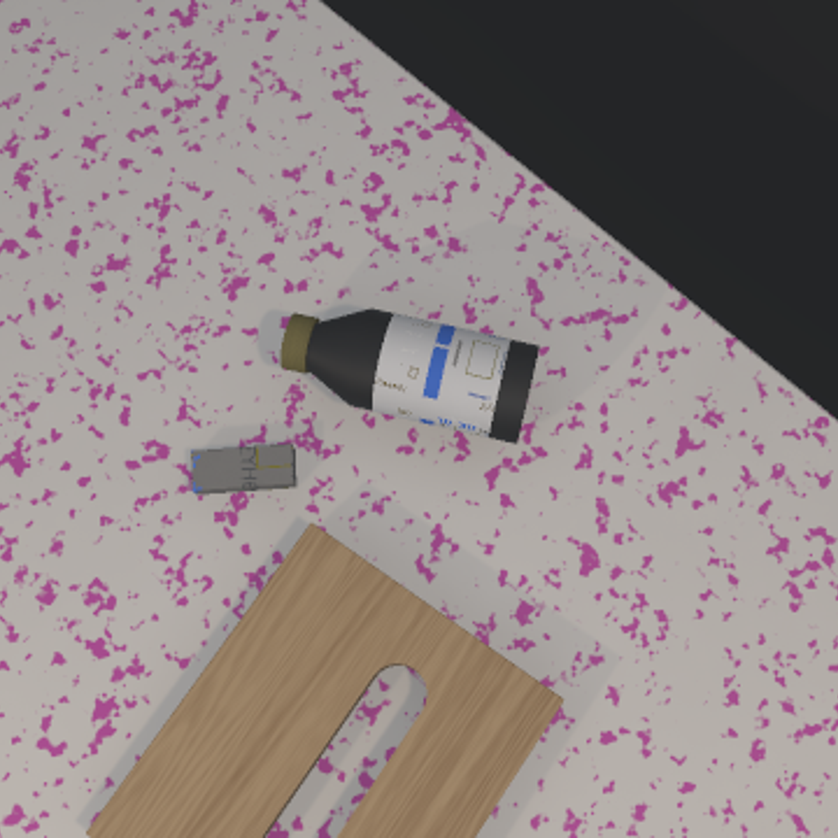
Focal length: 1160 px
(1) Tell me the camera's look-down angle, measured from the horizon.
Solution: around 75°
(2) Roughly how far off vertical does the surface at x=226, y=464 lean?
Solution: around 90°
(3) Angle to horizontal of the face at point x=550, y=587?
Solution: around 0°
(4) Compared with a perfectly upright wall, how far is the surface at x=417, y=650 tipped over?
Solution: around 89°
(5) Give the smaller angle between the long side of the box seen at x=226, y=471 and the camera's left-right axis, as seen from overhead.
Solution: around 4°
